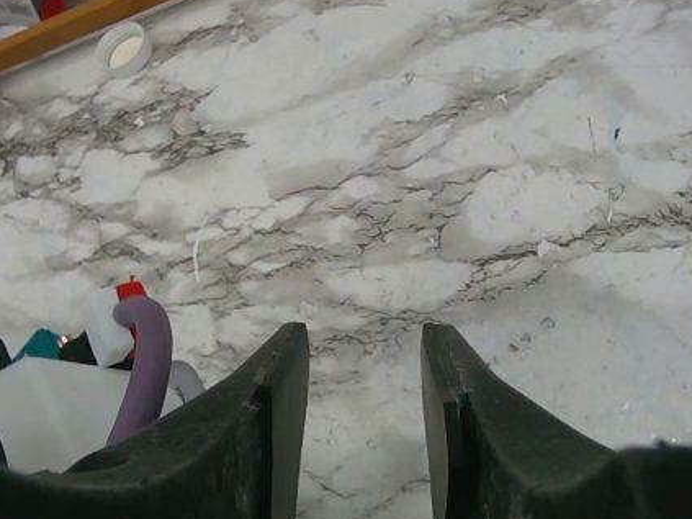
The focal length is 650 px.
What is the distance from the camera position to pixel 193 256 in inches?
14.71

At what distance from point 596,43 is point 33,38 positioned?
37.8 centimetres

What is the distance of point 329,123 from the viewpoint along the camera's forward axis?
37.5 centimetres

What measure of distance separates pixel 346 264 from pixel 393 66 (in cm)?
12.5

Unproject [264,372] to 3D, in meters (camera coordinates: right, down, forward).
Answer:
(-0.014, 0.019, 0.111)

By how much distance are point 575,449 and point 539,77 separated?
29.7 cm

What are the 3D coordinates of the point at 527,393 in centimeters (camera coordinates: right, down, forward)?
(8.0, 5.9, 27.7)

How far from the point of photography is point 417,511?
0.275 meters

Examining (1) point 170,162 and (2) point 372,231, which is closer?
(2) point 372,231

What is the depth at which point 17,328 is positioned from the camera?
1.317 feet

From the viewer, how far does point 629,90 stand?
0.314 metres

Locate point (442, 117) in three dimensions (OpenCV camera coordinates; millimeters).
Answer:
(53, -78, 349)

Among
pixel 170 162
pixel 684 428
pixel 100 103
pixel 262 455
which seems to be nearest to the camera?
pixel 262 455

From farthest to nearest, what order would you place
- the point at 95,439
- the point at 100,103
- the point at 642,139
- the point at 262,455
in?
the point at 100,103
the point at 642,139
the point at 95,439
the point at 262,455

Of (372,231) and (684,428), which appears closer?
(684,428)

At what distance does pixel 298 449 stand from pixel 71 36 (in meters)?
0.432

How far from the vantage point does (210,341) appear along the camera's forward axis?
13.68 inches

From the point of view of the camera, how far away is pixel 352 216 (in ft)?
1.130

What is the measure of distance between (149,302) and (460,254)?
17.7 cm

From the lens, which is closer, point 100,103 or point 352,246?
point 352,246

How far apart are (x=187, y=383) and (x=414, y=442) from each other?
0.127 m

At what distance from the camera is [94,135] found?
1.458 ft

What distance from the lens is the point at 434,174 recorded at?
13.25 inches
